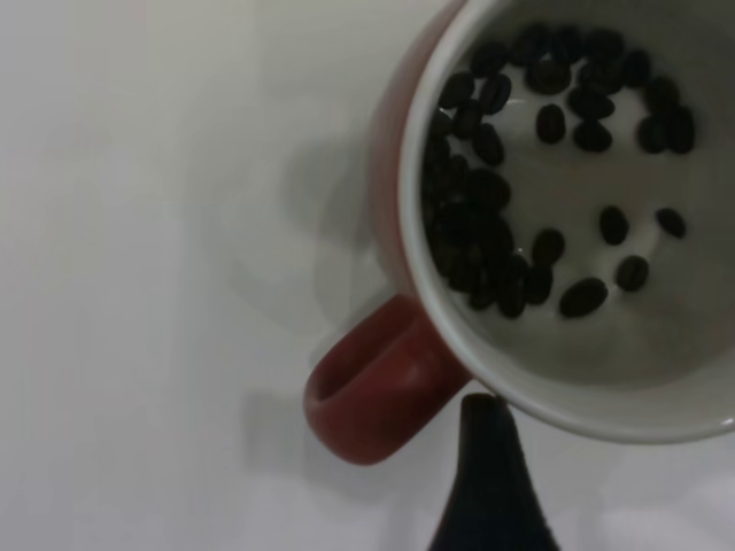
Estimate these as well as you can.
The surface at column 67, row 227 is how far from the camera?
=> Roughly 22.3 centimeters
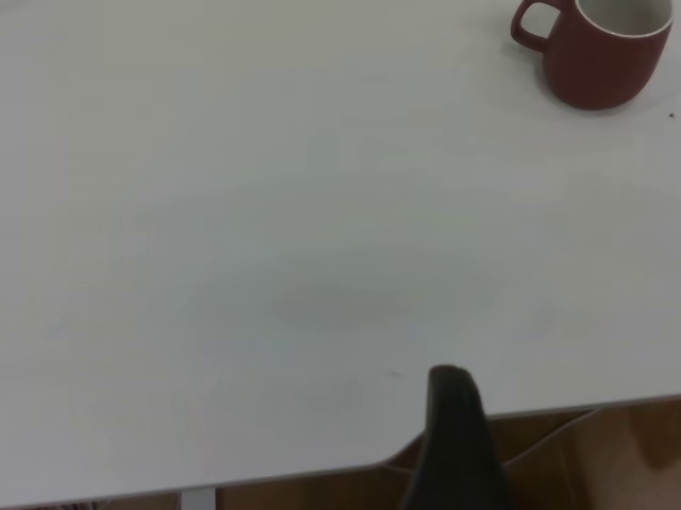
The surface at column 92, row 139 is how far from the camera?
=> Roughly 56.7 centimeters
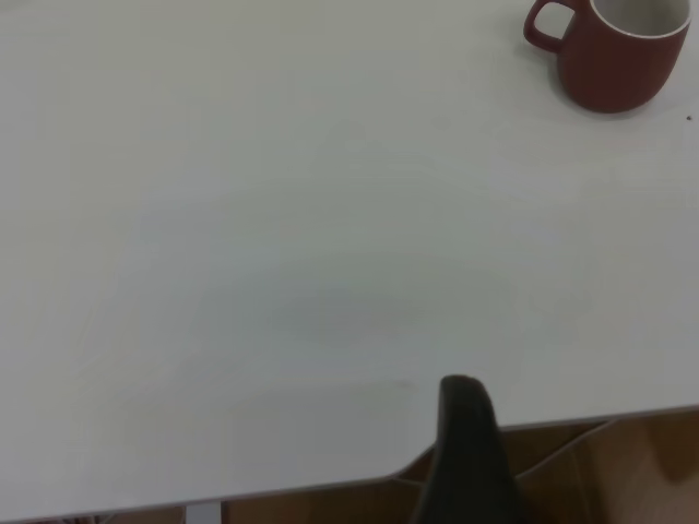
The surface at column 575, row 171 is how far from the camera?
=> Roughly 55.9 centimeters
